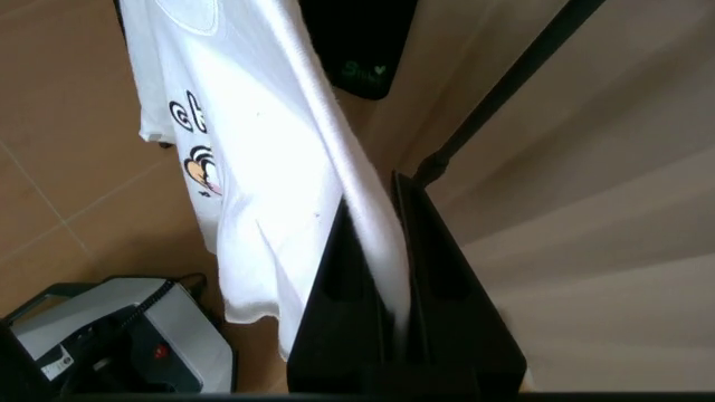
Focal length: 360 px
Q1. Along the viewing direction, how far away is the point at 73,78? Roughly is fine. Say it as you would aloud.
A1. one hundred fifteen centimetres

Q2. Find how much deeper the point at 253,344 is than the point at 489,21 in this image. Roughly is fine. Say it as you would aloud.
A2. fifty-seven centimetres

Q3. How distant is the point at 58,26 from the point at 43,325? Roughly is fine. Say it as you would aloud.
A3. one hundred centimetres

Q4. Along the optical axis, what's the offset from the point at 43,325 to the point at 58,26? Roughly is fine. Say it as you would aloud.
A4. forty-one centimetres

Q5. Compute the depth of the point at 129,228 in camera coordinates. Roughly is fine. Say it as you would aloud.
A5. one hundred eight centimetres

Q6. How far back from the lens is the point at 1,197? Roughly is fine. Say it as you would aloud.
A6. one hundred centimetres

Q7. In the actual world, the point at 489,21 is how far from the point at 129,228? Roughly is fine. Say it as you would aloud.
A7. one hundred ten centimetres

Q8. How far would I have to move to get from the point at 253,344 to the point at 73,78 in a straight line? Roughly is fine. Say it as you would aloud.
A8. one hundred four centimetres

